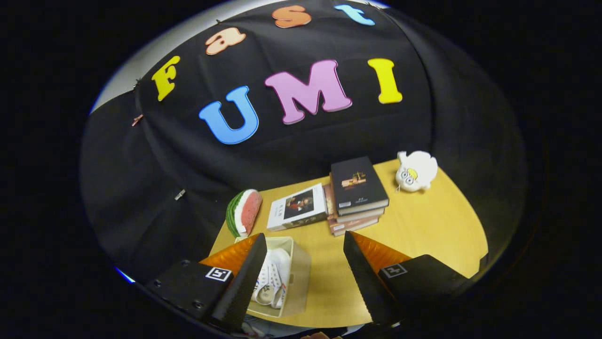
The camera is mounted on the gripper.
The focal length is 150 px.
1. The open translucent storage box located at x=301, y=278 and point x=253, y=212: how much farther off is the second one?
About 34.0 cm
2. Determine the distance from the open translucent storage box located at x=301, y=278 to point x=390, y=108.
About 94.2 cm
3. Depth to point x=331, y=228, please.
About 48.5 cm
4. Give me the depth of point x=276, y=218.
About 61.4 cm
